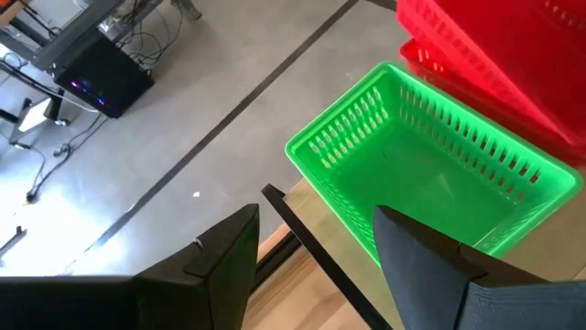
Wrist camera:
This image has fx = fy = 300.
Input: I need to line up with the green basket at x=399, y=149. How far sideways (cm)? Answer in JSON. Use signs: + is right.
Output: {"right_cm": 8.3}
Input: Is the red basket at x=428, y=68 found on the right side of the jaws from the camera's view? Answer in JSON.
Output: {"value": true}
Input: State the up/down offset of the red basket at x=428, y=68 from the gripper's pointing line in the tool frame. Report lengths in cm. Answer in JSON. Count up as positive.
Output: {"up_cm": 4.9}
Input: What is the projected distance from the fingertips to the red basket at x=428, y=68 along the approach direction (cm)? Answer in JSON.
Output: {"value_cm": 15.6}
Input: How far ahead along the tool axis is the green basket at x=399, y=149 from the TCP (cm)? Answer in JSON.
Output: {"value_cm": 15.7}
